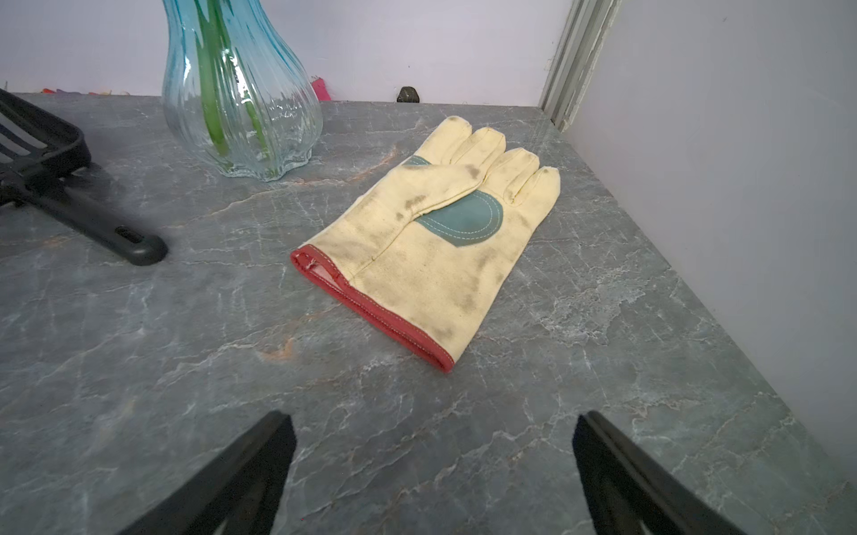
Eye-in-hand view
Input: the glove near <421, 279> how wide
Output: 12.3 cm
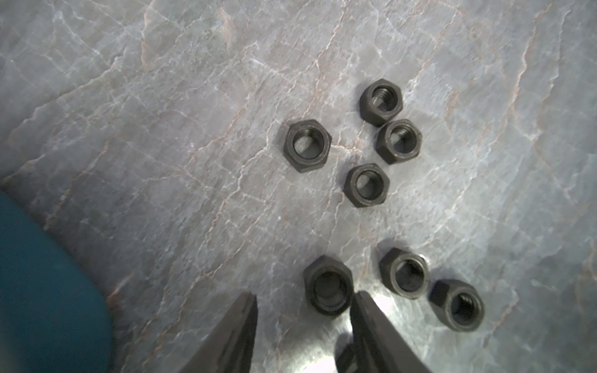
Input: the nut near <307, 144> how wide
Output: 2.3 cm
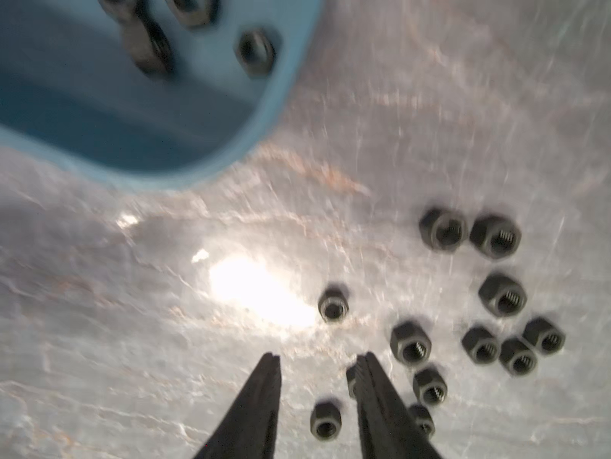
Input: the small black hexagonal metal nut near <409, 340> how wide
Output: 2.5 cm
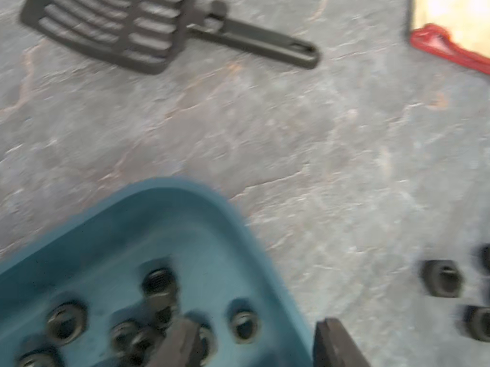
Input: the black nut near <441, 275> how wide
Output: 2.7 cm
